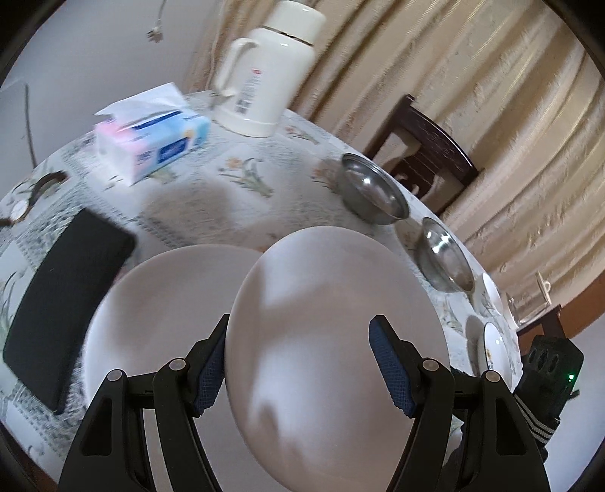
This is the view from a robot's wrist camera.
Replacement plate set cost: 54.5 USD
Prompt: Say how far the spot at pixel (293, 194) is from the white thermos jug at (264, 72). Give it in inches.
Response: about 8 inches

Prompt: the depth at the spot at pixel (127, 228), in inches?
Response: about 6 inches

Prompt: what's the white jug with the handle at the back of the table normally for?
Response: keeping drinks hot and pouring them

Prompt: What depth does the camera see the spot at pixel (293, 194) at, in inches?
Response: about 12 inches

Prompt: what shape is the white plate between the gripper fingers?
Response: It's round, looking oval from this angle.

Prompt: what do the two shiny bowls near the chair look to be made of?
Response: They look like metal, probably stainless steel.

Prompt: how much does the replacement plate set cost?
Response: 54.5 USD

